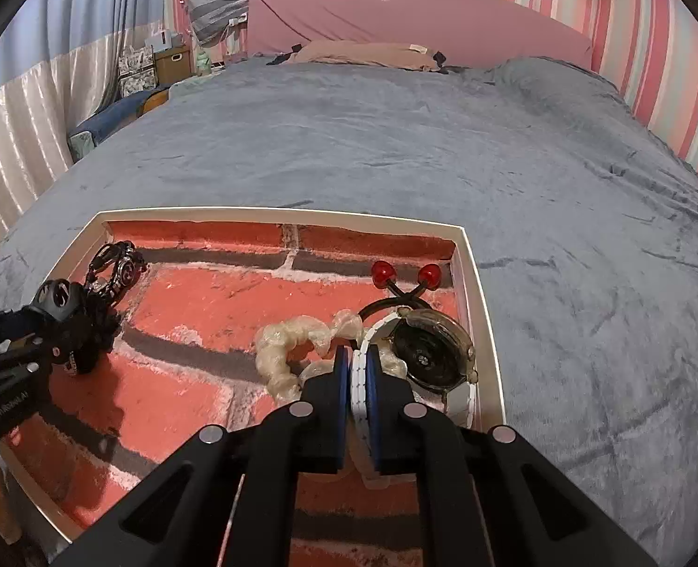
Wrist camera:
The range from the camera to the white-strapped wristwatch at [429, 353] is 11.6 cm.
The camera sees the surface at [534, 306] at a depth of 18.2 cm.
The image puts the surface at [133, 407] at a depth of 12.2 cm.
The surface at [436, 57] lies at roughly 108.2 cm from the camera.
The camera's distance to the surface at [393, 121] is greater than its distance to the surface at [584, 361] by 26.0 cm.
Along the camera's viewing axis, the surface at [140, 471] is 9.8 cm out.
